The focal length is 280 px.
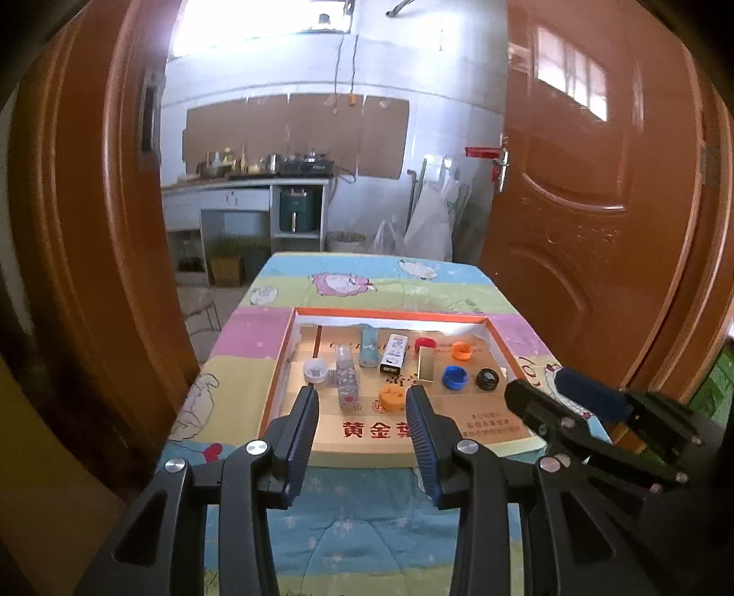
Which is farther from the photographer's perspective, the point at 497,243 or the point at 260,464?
the point at 497,243

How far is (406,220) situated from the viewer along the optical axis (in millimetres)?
2056

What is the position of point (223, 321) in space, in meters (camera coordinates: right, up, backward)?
(-0.815, -0.006, -1.483)

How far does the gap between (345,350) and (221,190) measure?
1627mm

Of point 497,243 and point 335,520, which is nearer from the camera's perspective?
point 335,520

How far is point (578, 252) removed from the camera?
0.58 metres

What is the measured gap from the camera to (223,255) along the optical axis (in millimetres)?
1785

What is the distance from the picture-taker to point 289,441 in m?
0.08

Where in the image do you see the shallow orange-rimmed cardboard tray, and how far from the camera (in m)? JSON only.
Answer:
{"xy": [276, 383], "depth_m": 0.290}

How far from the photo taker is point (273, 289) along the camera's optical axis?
1.659 ft

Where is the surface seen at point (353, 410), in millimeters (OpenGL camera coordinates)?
(-12, -95, -290)

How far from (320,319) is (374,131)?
1933 mm

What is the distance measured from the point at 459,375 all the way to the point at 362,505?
0.19 meters

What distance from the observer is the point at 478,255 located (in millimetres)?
1529

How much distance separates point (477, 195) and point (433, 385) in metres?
1.62

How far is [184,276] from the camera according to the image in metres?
1.76

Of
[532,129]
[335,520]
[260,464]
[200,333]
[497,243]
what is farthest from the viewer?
[200,333]

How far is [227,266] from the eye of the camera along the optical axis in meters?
1.74

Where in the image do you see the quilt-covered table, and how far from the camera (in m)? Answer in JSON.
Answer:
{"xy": [367, 518], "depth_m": 0.193}
